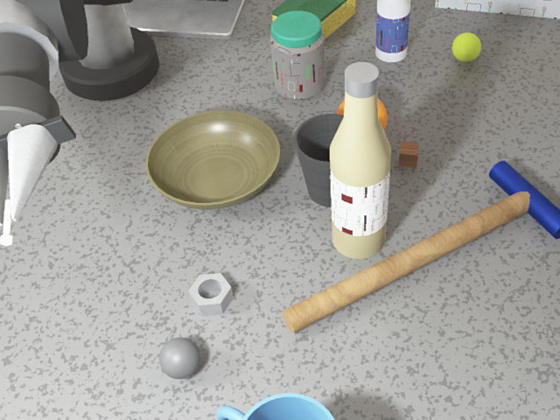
The jar @ (297, 54) is at a depth of eighty-nine centimetres.
The ball @ (466, 47) has a depth from the camera of ninety-five centimetres.
In this image, the depth of the cube @ (409, 154) is roughly eighty-four centimetres.
Between pixel (165, 35) and the nut @ (208, 285), the one more in the foreground is the nut @ (208, 285).
Along the camera's viewing axis, pixel (303, 147) is eighty centimetres out.
